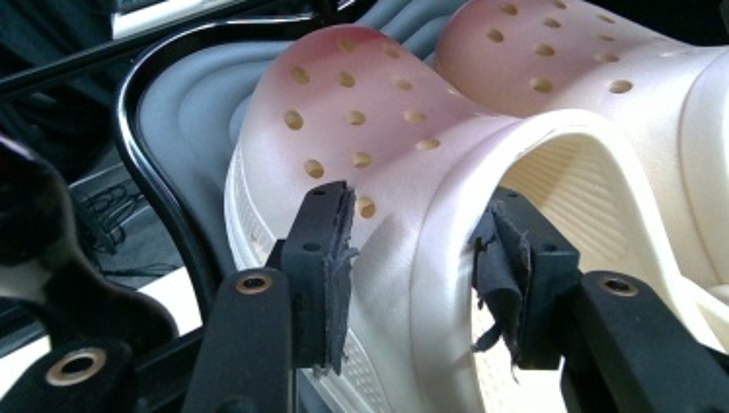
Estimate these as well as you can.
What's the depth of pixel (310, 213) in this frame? 8.4 centimetres
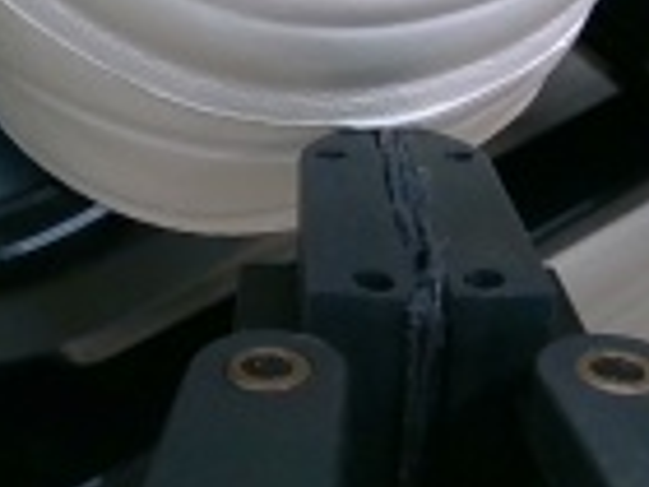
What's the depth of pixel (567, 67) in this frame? 31.3 centimetres
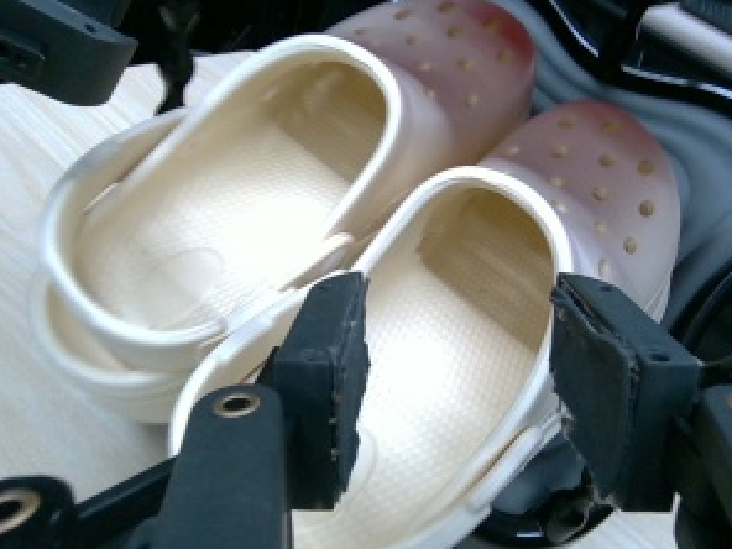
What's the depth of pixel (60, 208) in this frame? 17.7 centimetres
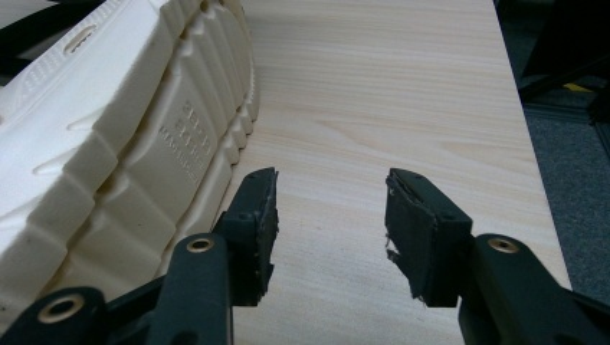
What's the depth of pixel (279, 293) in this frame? 15.3 centimetres
